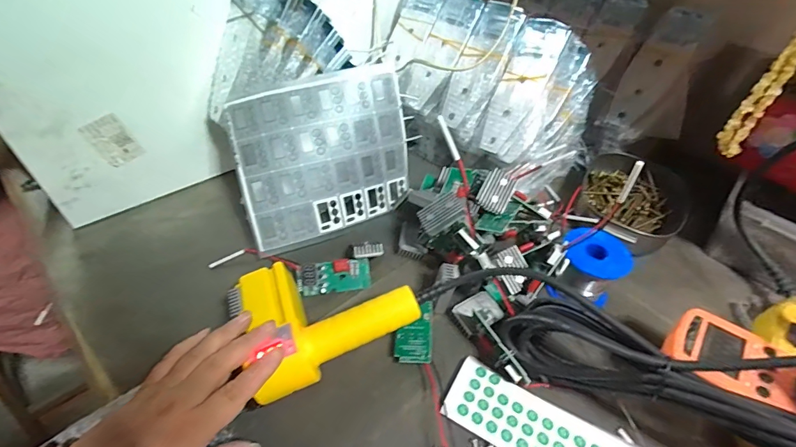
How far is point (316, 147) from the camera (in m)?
0.446
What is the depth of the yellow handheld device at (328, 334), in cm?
36.6
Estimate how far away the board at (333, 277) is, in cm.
43.2
